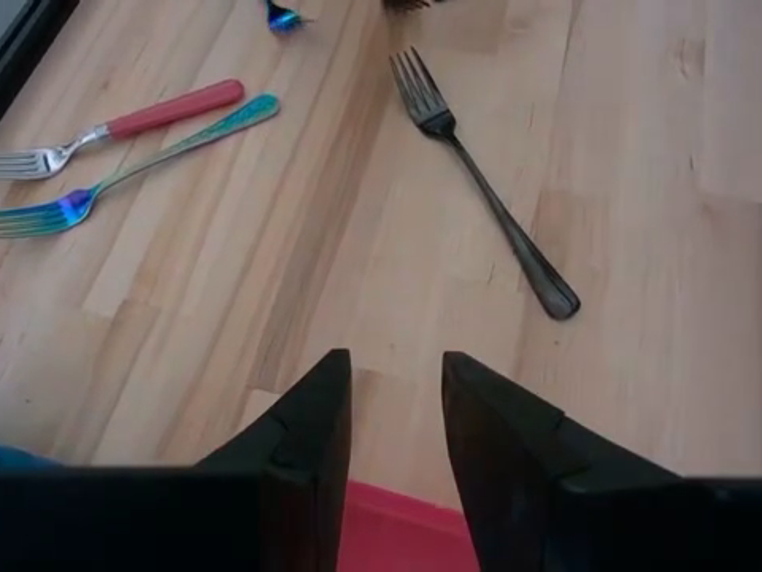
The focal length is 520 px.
horizontal and vertical TCP correction for the red-handled fork at (105,135): left by 7 inches, up by 1 inch
the red-handled fork at (105,135) forward offset from the jaw tips along the gripper's axis: 11 inches
